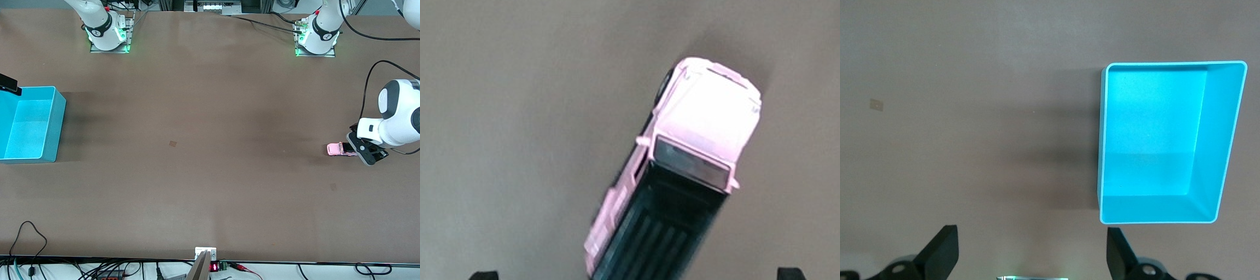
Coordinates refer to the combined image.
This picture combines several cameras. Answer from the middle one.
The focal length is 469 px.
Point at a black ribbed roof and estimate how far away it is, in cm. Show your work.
Position in the image: (658, 237)
Endpoints: (622, 218), (692, 255)
Size in the image = sqrt((692 - 622)^2 + (255 - 218)^2) = 79 px
Actual size: about 4.0 cm
Depth = focal length * actual size / size in the image = 469 * 4.0 / 79 = 23.7 cm
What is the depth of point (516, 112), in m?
0.26
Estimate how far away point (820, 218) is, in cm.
28.2
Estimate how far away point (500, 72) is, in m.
0.25
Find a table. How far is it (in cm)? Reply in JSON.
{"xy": [547, 25], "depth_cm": 24.7}
